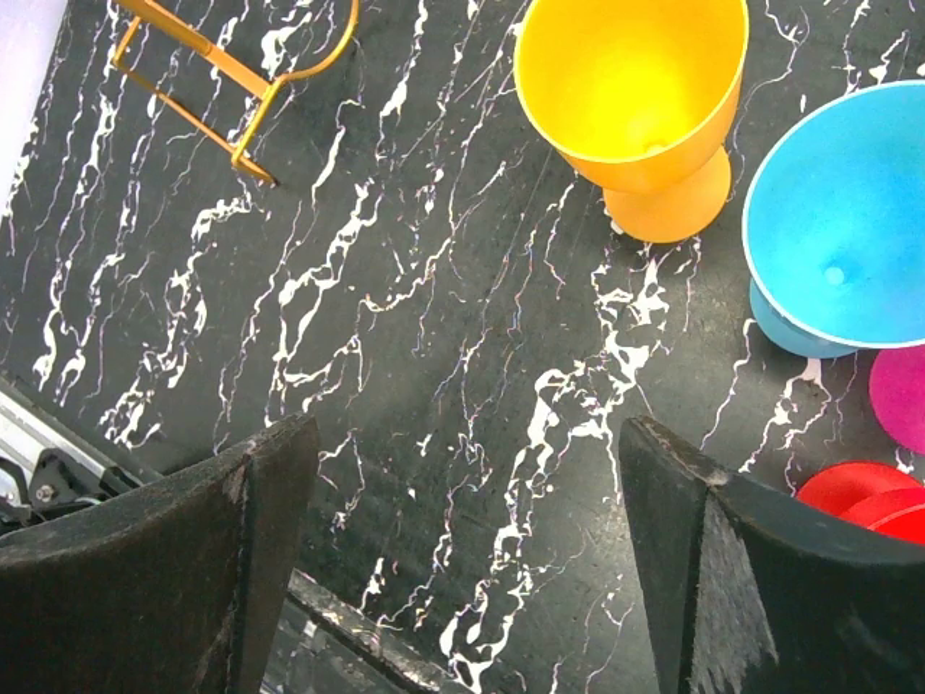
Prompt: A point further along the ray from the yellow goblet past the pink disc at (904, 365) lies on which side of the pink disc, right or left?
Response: Right

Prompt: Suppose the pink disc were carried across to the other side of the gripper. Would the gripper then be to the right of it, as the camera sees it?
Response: Yes

